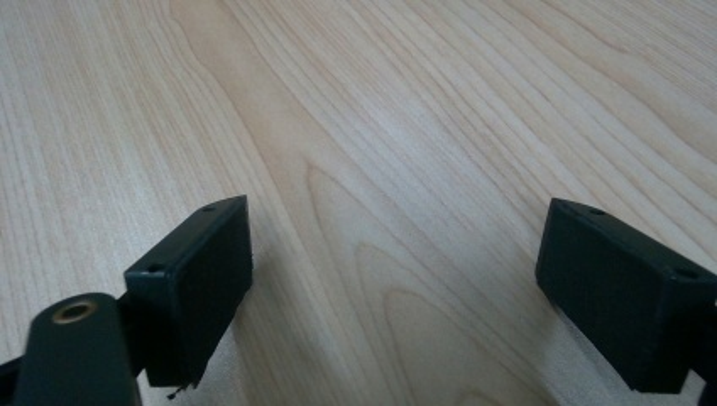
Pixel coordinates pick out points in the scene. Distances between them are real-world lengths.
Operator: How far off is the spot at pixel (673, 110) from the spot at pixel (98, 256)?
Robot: 19.5 cm
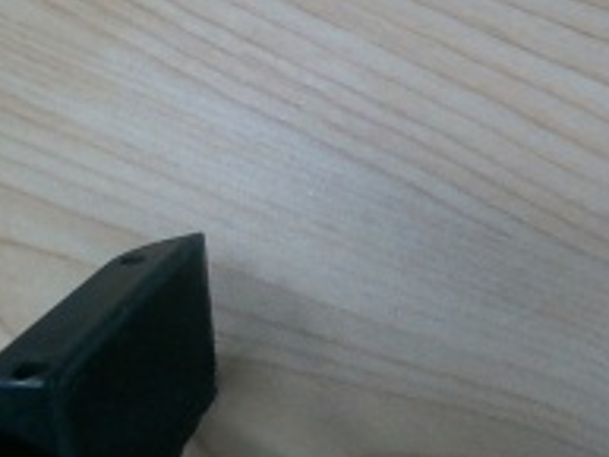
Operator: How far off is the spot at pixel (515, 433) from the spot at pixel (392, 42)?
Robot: 7.7 cm
